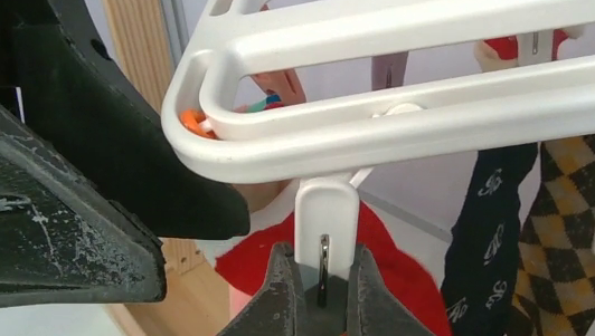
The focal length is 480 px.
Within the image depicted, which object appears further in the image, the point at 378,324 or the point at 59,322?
the point at 59,322

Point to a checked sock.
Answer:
[555,256]

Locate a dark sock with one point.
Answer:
(483, 227)

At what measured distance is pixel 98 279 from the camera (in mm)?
115

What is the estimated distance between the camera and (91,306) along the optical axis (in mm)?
616

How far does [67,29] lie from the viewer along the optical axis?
6.38 inches

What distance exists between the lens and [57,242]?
114 mm

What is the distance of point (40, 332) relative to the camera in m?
0.586

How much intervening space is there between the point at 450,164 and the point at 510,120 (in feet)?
1.778

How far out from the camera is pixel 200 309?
0.594m

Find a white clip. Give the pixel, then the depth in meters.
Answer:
(321,212), 0.119 meters

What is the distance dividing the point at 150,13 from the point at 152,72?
56 millimetres

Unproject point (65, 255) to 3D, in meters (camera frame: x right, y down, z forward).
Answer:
(-0.053, 0.020, 0.114)

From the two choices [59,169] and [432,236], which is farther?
[432,236]

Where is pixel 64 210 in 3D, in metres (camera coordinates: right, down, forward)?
(-0.052, 0.010, 0.112)

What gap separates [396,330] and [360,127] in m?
0.053

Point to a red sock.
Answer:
(395,268)

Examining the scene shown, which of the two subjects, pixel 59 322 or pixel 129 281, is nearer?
pixel 129 281

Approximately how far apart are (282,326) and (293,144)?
4.8 centimetres

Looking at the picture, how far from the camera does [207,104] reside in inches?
5.19

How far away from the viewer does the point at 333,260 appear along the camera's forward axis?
119 millimetres
